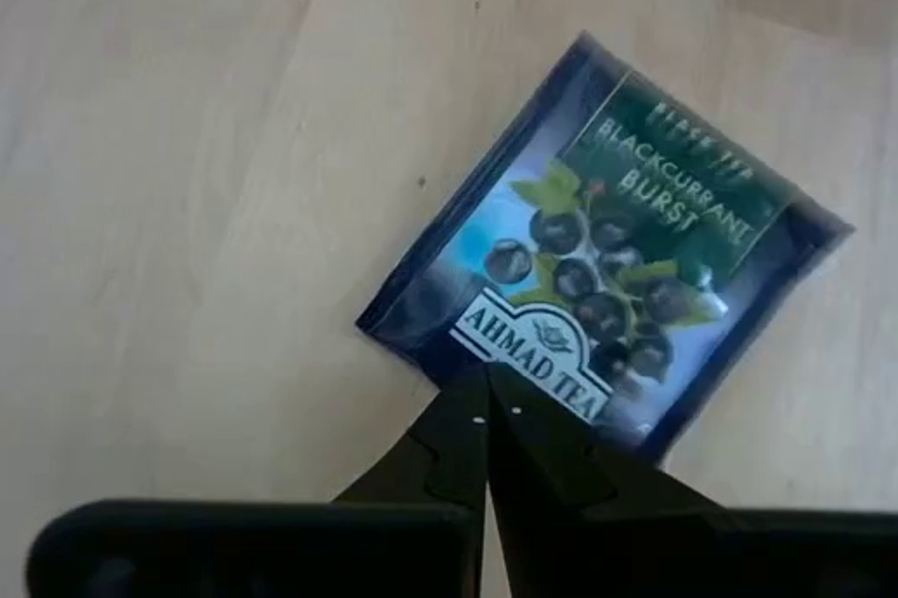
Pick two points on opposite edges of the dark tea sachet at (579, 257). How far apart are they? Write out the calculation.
Physical span ~ 6.6 cm
Endpoints: (473, 172), (725, 373)
Apparent span = sqrt((725 - 473)**2 + (373 - 172)**2) = 322 px
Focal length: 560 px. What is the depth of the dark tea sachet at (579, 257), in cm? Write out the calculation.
Distance from the camera = focal length * physical span / apparent span = 560 * 6.6 / 322 = 11.5 cm
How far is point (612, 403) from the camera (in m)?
0.109
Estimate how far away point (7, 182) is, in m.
0.111
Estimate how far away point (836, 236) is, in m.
0.123
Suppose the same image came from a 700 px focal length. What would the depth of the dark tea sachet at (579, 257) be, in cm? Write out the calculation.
Distance from the camera = focal length * physical span / apparent span = 700 * 6.6 / 322 = 14.3 cm
